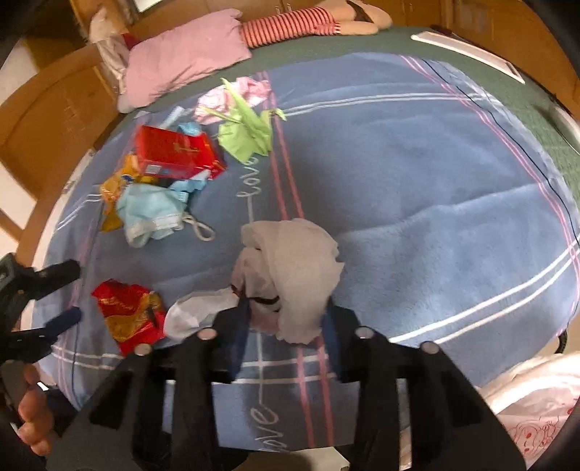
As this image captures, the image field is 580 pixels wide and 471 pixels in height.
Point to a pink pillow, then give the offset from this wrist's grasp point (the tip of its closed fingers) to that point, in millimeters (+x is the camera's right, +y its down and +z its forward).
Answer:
(181, 61), offset (-378, -656, 415)

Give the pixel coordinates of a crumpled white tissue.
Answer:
[297,261]

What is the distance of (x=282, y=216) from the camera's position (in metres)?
0.197

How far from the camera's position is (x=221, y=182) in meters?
0.244

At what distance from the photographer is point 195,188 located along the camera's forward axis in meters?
0.240

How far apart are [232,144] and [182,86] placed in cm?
63.9

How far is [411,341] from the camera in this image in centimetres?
12.0

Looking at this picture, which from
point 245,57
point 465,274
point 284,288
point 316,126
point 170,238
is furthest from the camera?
point 245,57

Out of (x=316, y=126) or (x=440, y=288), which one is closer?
(x=440, y=288)

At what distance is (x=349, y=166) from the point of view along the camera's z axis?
210 millimetres

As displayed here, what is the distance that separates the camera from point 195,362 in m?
0.061

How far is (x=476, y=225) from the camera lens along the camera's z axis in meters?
0.145

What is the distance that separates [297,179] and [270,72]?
0.394 m

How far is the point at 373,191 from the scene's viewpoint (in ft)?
0.619

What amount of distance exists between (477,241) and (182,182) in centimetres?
29.7

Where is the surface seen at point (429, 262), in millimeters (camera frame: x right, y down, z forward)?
(107, 20, 143)

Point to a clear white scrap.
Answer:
(195, 311)

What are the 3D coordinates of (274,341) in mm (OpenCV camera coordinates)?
(-9, 73, 141)

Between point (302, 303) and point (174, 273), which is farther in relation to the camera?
point (174, 273)

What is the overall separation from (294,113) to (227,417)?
0.354m

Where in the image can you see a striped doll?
[290,21]
